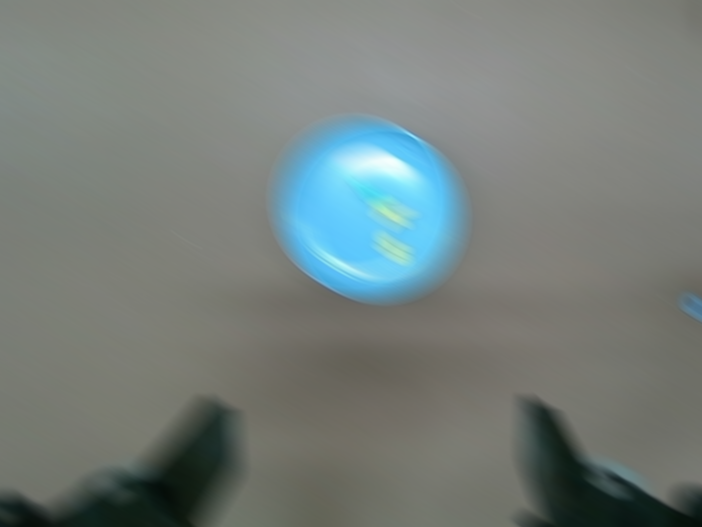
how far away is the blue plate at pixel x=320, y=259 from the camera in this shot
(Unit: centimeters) 56.7 centimetres.
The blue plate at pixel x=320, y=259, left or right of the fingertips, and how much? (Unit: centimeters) 9.6 centimetres to the left.
